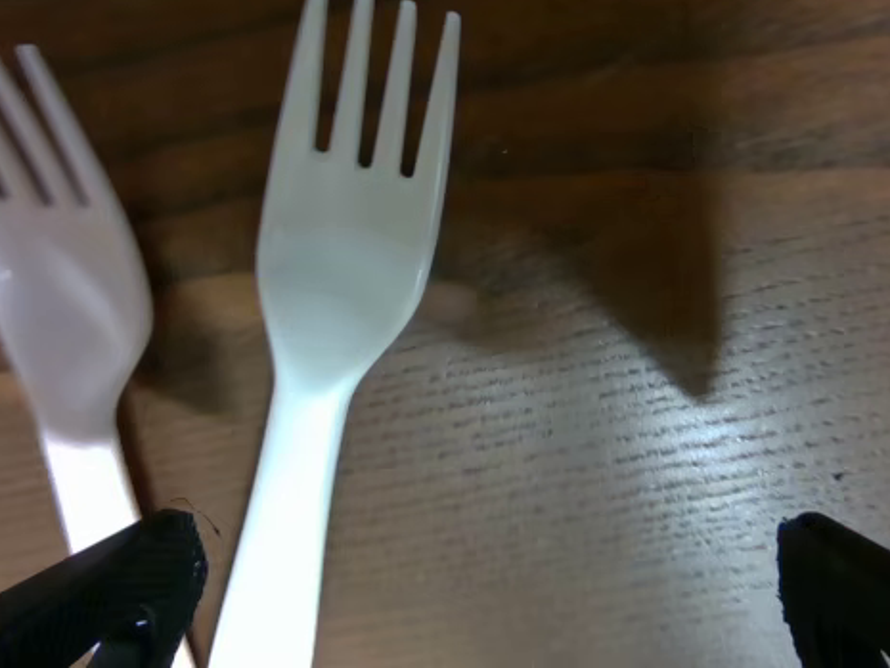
How should I move — left/right, up/down — so the gripper aims at the fork at (37, 205)? No need to be exact. Tell me briefly. Just 7 centimeters to the left and 5 centimeters up.
